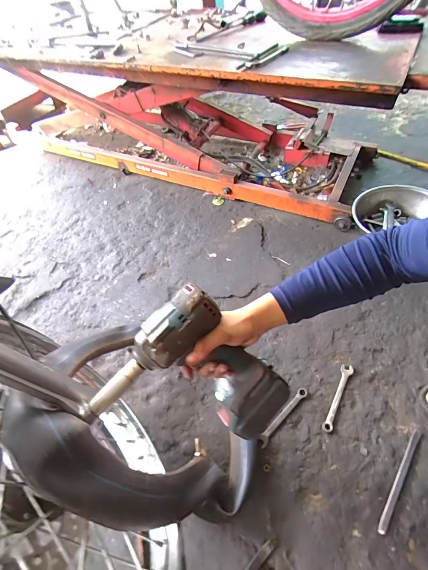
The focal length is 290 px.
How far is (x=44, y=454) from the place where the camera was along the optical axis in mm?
296

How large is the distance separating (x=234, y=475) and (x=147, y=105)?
1143 mm

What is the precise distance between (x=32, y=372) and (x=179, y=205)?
875 mm

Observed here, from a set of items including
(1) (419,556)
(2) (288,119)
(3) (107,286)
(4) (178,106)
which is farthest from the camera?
(2) (288,119)

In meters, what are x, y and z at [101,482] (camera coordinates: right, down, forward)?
(-0.129, 0.227, 0.328)

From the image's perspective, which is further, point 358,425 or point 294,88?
point 294,88

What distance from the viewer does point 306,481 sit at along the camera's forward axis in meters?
0.556

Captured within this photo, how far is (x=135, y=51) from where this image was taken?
84.0cm

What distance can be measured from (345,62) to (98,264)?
86.7 cm

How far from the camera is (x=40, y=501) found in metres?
0.294

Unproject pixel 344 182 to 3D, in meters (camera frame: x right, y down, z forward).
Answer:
(0.481, -0.378, 1.050)

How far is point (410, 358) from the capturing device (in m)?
0.667

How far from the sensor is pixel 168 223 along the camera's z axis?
103.6 cm

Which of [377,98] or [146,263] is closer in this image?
[377,98]

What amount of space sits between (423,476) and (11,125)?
6.513ft

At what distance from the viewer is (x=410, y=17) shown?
0.754 meters

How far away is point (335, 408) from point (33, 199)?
4.367 ft

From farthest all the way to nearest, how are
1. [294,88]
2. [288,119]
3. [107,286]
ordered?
[288,119] > [107,286] > [294,88]

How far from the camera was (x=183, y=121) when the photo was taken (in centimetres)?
110.4

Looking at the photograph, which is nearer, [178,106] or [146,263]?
[146,263]

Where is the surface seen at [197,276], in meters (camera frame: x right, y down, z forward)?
(-0.051, -0.027, 0.868)

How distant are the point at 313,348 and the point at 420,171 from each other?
0.868 metres

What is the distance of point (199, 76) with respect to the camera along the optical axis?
2.362 ft
